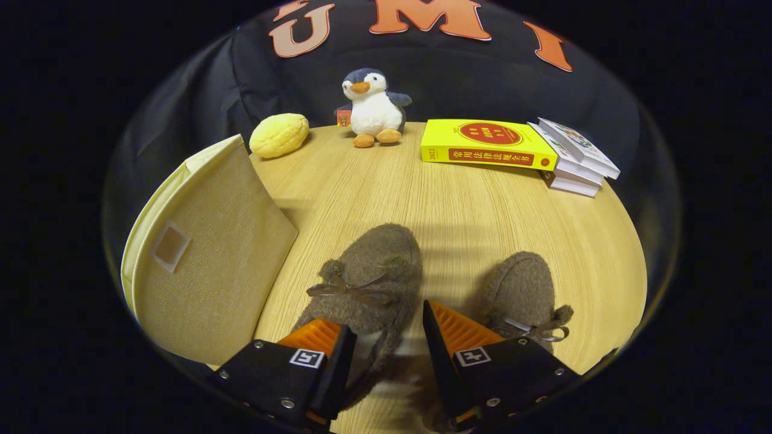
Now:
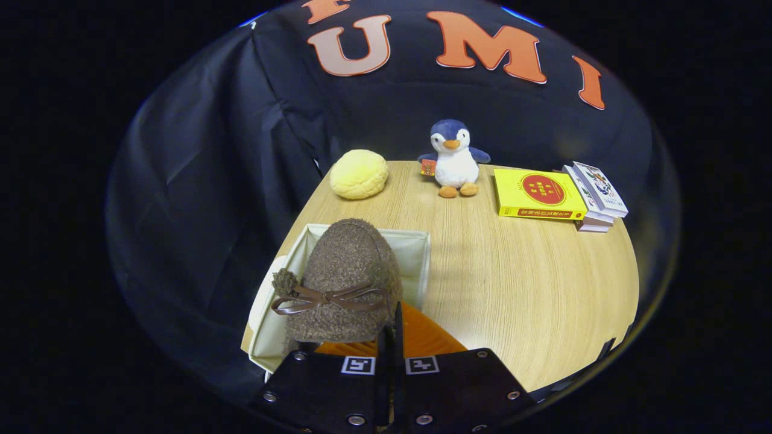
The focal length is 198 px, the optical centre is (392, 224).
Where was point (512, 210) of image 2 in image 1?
[440, 151]
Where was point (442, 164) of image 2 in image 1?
[356, 111]
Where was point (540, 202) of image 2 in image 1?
[481, 142]
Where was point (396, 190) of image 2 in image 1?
[313, 147]
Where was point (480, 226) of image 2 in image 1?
[392, 172]
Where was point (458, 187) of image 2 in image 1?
[374, 134]
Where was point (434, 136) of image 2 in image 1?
[344, 84]
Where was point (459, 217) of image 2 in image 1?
[368, 164]
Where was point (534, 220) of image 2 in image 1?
[477, 168]
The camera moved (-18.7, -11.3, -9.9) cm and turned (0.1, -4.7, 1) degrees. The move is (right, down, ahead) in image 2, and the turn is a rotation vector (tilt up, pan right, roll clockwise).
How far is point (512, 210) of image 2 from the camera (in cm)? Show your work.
Same point in image 1: (440, 151)
Lens distortion: too large to triangulate
Depth ~ 42.6 cm
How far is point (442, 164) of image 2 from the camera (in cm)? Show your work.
Same point in image 1: (356, 111)
Lens distortion: too large to triangulate
Depth ~ 48.3 cm
